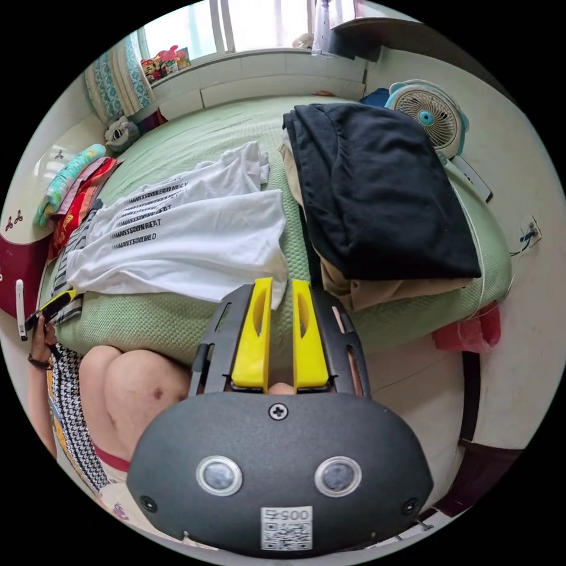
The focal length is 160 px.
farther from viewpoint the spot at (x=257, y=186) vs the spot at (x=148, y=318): the spot at (x=257, y=186)
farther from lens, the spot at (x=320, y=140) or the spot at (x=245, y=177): the spot at (x=245, y=177)
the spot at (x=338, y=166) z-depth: 4.9in
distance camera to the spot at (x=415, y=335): 8.4in
